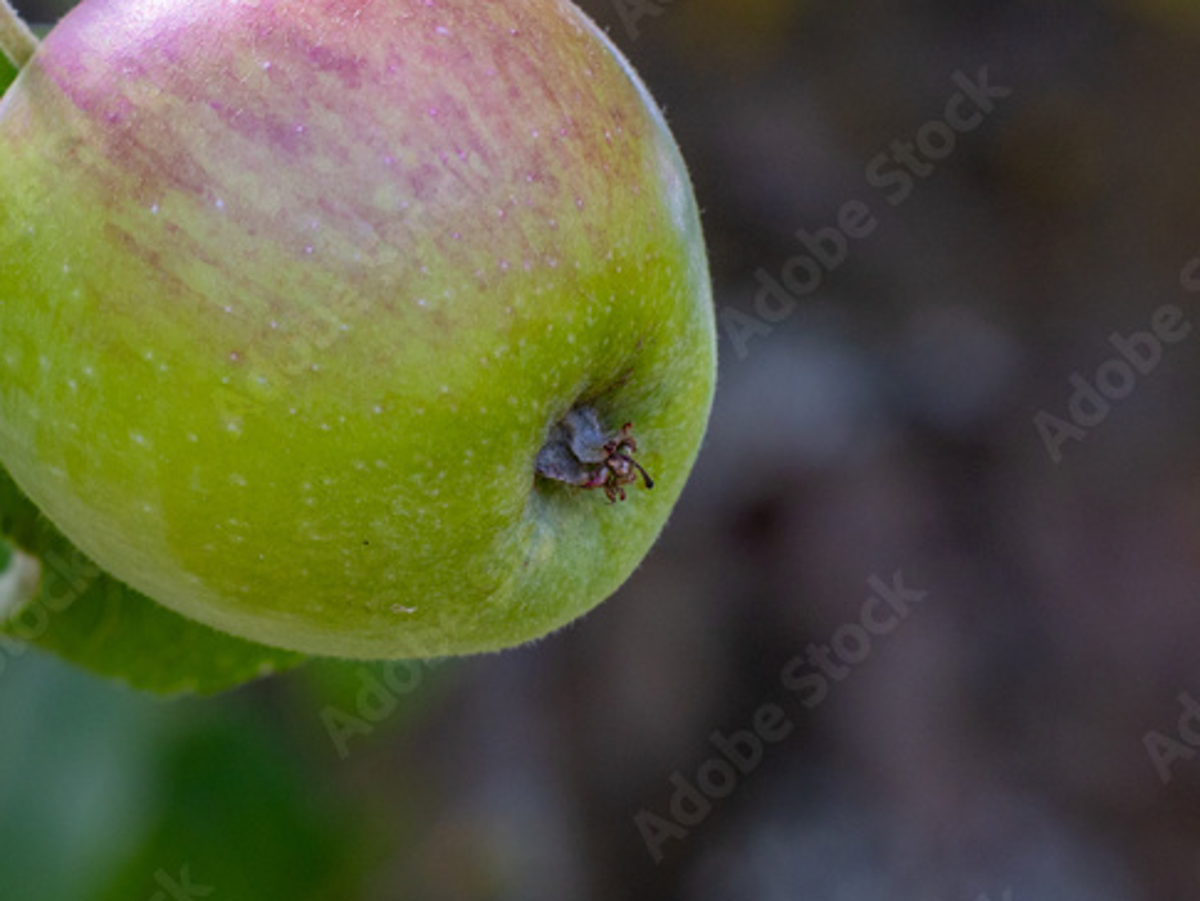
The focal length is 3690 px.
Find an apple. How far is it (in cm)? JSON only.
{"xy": [340, 293], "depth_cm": 24.9}
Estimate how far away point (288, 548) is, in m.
0.252
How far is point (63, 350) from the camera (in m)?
0.254
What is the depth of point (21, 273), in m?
0.256
